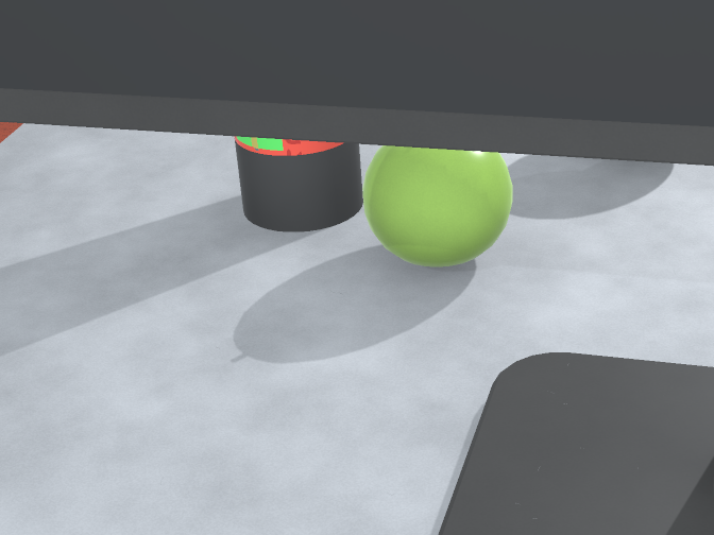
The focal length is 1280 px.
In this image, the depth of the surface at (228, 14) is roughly 36.1 centimetres.
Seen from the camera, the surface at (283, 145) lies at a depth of 59.1 centimetres.
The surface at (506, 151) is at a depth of 35.7 centimetres.
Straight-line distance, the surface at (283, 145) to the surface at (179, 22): 22.4 centimetres.
